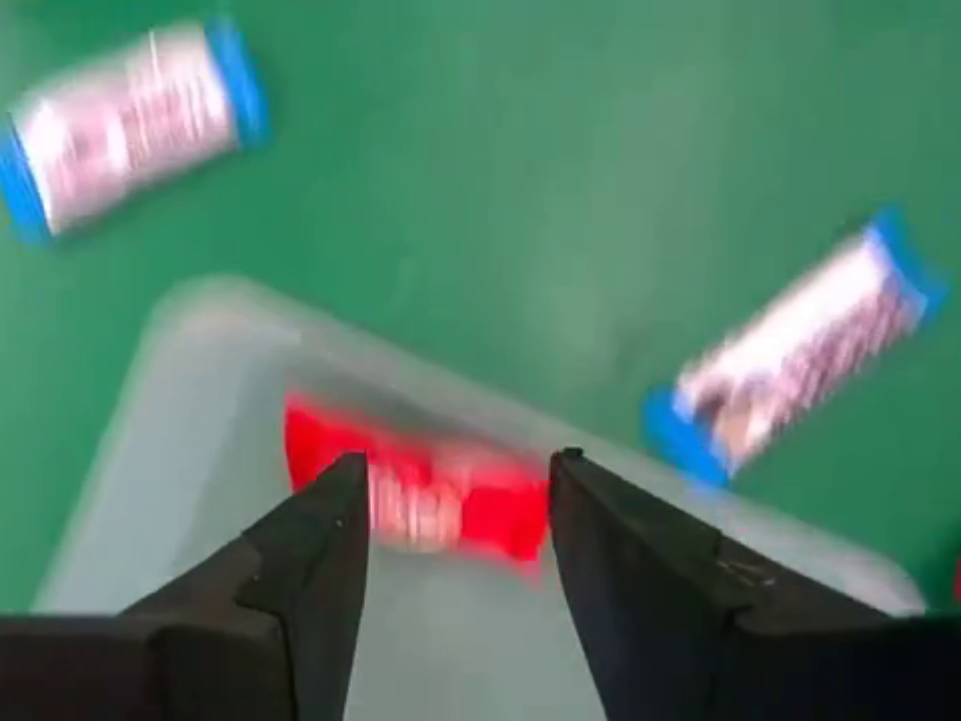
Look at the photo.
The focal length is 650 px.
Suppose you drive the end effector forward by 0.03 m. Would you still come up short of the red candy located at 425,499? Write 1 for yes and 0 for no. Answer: 1
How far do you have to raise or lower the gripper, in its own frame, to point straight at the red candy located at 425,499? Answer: down by 0.042 m
